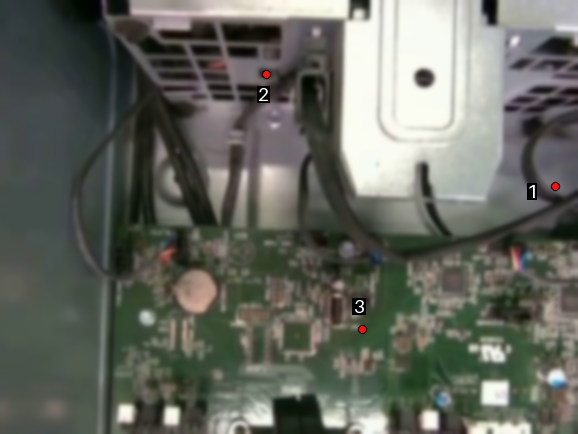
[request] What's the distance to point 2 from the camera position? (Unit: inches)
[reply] 7.1 inches
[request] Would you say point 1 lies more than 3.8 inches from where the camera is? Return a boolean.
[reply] True
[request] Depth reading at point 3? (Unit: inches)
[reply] 8.2 inches
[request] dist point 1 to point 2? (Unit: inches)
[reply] 6.3 inches
